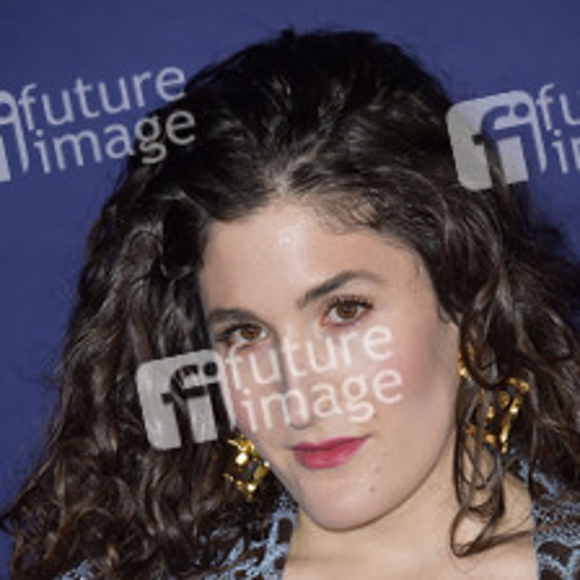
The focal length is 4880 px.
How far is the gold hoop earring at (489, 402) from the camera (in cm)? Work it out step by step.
Edge pixels: (517, 376), (493, 452)
Real size ≈ 4.4 cm
Size in the image = sqrt((517 - 493)^2 + (452 - 376)^2) = 80 px
Depth = focal length * real size / size in the image = 4880 * 4.4 / 80 = 268.4 cm
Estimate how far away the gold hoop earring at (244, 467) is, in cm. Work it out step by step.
Edge pixels: (227, 441), (265, 479)
Real size ≈ 2.9 cm
Size in the image = sqrt((265 - 227)^2 + (479 - 441)^2) = 54 px
Depth = focal length * real size / size in the image = 4880 * 2.9 / 54 = 262.1 cm
